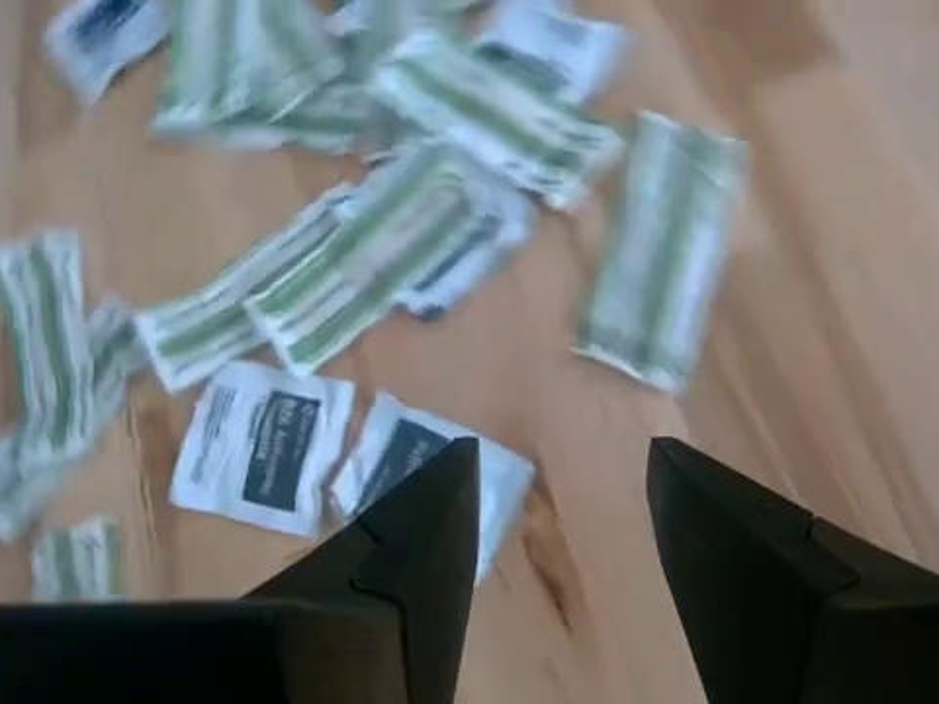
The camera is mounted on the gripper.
**In which direction, leftward or rightward from the camera, would a sideways sweep of the green-striped packet seen at 642,325 bring it into contact with the white-and-green strip packet seen at 415,208? Answer in JSON.**
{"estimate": "leftward"}

**A gripper sweeps horizontally across the image from the left edge to the right edge. Which does it pass first, the green-striped packet seen at 642,325 or the white-and-green strip packet seen at 415,208? Answer in JSON.**
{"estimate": "the white-and-green strip packet"}

